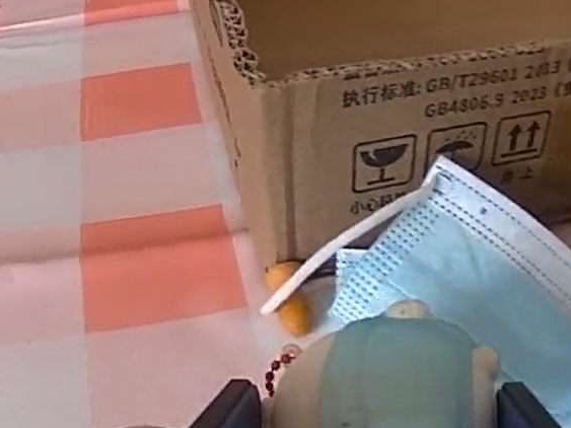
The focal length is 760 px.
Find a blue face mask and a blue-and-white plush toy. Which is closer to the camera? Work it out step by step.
Blue face mask: pixel (457, 248), depth ≈ 21.9 cm
Blue-and-white plush toy: pixel (384, 409), depth ≈ 12.3 cm
Comparison: 12.3 < 21.9
Closer: blue-and-white plush toy
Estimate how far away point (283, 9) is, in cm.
38.0
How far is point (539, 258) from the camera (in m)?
0.202
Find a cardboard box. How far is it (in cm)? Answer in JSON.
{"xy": [525, 20], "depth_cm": 38.5}
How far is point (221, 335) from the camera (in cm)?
23.3
